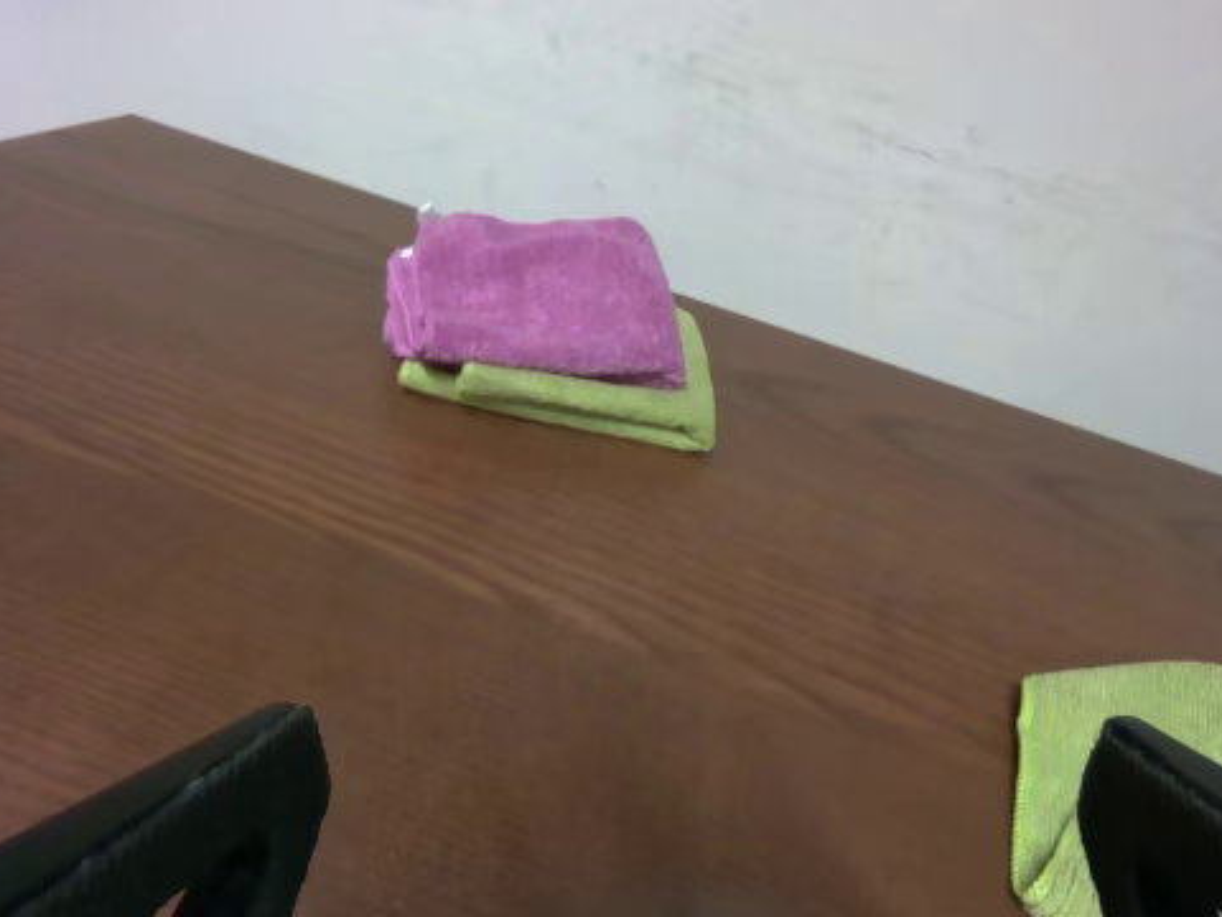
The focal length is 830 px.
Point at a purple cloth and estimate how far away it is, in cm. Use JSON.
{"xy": [543, 296], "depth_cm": 44.4}
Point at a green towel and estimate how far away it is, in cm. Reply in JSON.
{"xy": [1210, 704], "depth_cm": 36.2}
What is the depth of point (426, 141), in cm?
64.7
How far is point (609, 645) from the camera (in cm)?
32.6
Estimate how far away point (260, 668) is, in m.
0.28
